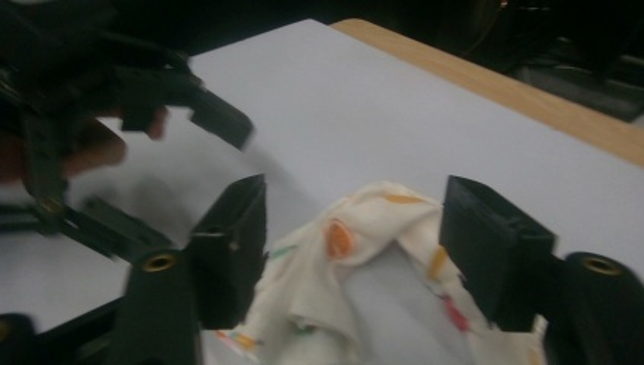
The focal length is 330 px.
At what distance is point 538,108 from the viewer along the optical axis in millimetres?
375

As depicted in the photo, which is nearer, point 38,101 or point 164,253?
point 164,253

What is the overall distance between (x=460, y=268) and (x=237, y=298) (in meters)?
0.06

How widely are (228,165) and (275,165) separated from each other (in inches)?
1.70

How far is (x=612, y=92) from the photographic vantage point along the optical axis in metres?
1.36

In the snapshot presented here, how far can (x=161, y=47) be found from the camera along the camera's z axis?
8.01 inches

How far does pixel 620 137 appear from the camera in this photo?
33.0 centimetres

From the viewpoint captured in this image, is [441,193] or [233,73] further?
[233,73]

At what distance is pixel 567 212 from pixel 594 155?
8.2 cm

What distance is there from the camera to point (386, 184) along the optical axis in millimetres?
213

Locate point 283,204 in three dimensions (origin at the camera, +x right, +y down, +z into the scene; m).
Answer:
(-0.030, 0.018, 0.262)

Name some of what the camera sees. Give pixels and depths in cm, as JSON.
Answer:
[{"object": "cloth", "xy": [380, 228], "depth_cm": 19.7}]

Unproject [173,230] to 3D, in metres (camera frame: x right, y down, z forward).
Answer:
(-0.112, 0.037, 0.250)

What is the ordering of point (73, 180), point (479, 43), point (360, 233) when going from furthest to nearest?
1. point (479, 43)
2. point (73, 180)
3. point (360, 233)

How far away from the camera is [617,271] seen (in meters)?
0.06

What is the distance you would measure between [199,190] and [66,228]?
147 mm

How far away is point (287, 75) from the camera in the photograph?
0.41 meters

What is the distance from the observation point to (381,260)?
22.2 cm
